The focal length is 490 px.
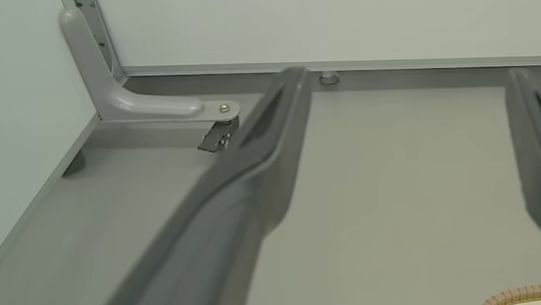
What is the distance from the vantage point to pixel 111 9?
90.8cm

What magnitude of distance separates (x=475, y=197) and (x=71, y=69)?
25.22 inches

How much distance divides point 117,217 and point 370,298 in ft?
1.35

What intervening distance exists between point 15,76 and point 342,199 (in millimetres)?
468

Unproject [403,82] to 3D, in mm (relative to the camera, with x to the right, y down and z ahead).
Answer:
(271, -141, 973)

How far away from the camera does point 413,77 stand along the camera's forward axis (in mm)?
978

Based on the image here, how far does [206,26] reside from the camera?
90.1 cm

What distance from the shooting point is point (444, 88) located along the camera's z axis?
93.7 cm

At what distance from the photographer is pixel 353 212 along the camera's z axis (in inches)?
29.72

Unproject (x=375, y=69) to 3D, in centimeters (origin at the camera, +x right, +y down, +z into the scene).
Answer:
(21.7, -17.1, 100.0)

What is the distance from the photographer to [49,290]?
755mm

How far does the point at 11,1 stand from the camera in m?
0.67

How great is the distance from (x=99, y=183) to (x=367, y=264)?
46.9 centimetres

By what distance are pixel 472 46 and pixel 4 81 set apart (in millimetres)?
711

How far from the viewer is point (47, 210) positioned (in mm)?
867

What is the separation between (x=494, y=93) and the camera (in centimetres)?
89.5

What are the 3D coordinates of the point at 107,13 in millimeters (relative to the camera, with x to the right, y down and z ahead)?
(-276, -243, 914)
